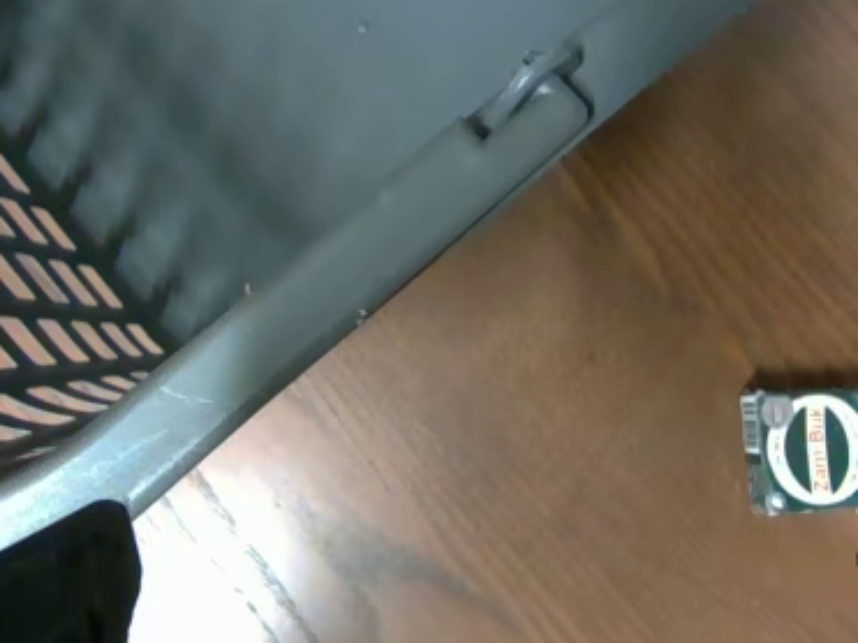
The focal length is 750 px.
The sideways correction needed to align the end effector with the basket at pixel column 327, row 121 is 8.2 cm left.
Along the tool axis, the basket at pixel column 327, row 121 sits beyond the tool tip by 30.0 cm.
